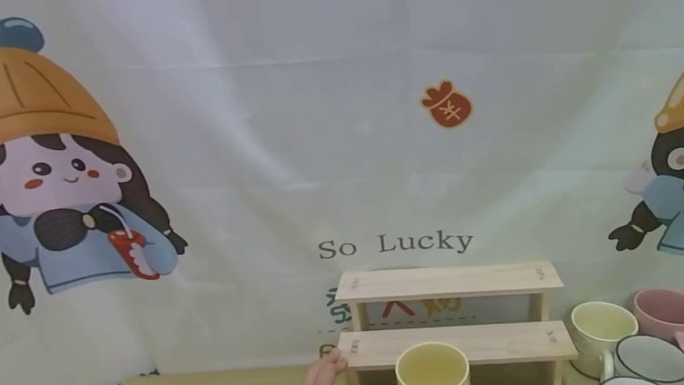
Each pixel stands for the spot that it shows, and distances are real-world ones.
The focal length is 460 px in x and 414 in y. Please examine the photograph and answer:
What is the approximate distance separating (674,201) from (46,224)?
80.3 centimetres

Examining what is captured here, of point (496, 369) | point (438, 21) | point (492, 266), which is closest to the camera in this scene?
point (438, 21)

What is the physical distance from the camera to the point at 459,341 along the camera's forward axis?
56.8cm

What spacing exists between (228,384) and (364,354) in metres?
0.267

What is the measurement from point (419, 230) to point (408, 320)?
168 mm

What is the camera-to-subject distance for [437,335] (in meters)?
0.597

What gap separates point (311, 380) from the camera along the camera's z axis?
1.702 ft

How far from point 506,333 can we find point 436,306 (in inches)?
5.05

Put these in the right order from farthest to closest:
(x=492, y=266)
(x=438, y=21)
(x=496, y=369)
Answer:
(x=496, y=369)
(x=492, y=266)
(x=438, y=21)

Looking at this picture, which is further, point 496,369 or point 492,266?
point 496,369

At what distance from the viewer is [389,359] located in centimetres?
56.3

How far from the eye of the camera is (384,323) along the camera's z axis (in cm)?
69.1

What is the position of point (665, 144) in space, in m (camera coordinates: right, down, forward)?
(0.382, -0.065, 0.487)

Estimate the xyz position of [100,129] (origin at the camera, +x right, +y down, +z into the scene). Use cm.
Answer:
(-27.4, -8.1, 58.2)

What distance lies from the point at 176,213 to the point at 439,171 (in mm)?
339

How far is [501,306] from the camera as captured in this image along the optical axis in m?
0.647

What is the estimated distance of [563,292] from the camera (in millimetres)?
624

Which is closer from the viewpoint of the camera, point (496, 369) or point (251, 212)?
point (251, 212)

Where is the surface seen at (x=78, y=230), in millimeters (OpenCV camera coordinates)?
(-339, 56, 666)

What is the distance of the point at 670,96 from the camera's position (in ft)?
1.531

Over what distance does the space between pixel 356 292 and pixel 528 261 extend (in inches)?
9.56

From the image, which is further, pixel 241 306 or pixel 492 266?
pixel 241 306

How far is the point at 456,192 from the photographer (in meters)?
0.579
